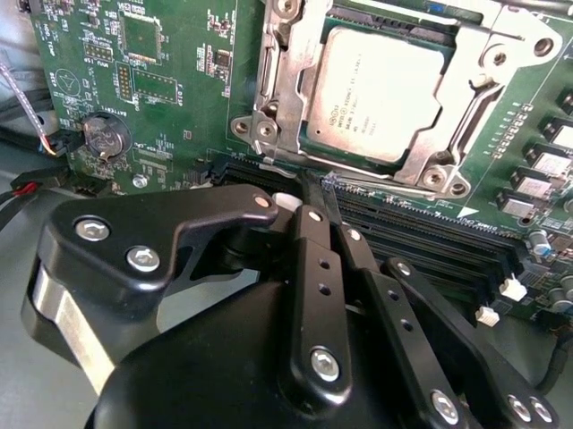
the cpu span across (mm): 43
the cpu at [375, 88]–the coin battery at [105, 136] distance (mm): 125
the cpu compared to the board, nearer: cpu
